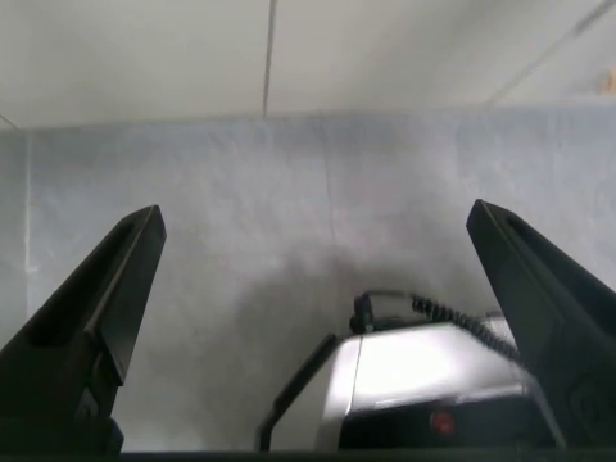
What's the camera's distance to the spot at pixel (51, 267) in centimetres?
66.5 centimetres

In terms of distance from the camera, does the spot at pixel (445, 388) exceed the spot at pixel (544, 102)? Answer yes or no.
no

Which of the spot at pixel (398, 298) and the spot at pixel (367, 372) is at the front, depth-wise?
the spot at pixel (367, 372)

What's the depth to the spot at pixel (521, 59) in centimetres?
55.3 centimetres

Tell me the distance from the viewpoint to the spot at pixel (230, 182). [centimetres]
75.0 centimetres

